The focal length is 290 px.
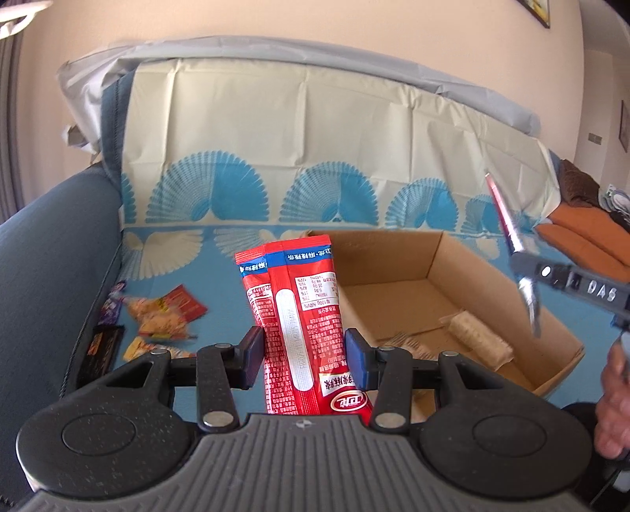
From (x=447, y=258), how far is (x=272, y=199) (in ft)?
1.289

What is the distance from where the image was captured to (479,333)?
36.3 centimetres

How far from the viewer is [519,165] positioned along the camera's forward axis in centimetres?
91.2

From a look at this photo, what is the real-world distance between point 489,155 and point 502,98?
32.3 cm

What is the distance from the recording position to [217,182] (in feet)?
1.966

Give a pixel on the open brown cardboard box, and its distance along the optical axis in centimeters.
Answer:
(398,252), 49.0 centimeters

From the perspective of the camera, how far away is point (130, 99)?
478mm

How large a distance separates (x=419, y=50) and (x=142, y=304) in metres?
1.081

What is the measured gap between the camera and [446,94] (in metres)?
0.747

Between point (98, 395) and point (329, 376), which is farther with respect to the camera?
point (329, 376)

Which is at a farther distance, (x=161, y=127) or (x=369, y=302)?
(x=161, y=127)

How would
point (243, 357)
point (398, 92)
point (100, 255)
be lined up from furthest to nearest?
1. point (398, 92)
2. point (100, 255)
3. point (243, 357)

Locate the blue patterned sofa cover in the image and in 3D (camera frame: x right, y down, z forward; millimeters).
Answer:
(221,272), at (-158, 17, 529)

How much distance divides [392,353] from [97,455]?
9.3 cm

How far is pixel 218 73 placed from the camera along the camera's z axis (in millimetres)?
537

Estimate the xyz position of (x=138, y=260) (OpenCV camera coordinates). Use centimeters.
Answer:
(-33.2, -0.4, 51.2)

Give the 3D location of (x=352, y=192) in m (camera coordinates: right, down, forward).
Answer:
(0.116, -0.177, 0.716)

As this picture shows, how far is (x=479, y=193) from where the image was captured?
2.834 feet

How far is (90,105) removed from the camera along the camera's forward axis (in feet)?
1.529
